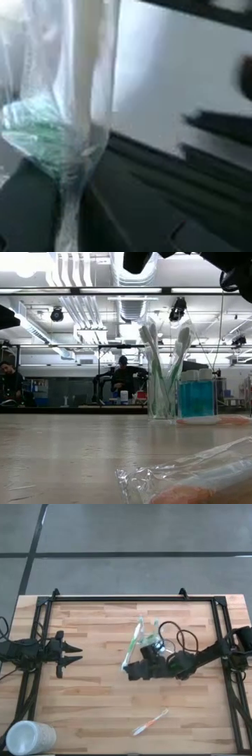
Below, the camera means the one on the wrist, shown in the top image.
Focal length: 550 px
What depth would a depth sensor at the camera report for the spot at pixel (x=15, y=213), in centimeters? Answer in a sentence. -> The range from the camera to the spot at pixel (x=15, y=213) is 7.8 cm.
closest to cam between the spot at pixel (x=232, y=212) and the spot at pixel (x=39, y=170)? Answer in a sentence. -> Of the spot at pixel (x=39, y=170) and the spot at pixel (x=232, y=212), the one nearer the lens is the spot at pixel (x=39, y=170).
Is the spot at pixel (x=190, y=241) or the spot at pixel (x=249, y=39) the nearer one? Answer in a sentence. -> Between the spot at pixel (x=190, y=241) and the spot at pixel (x=249, y=39), the one closer to the camera is the spot at pixel (x=190, y=241).
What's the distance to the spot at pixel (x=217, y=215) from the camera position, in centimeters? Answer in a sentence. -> In this image, the depth of the spot at pixel (x=217, y=215) is roughly 56.2 cm.
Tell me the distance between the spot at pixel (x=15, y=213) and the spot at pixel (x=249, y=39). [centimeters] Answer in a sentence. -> A straight line from the spot at pixel (x=15, y=213) to the spot at pixel (x=249, y=39) would be 218.4 cm long.
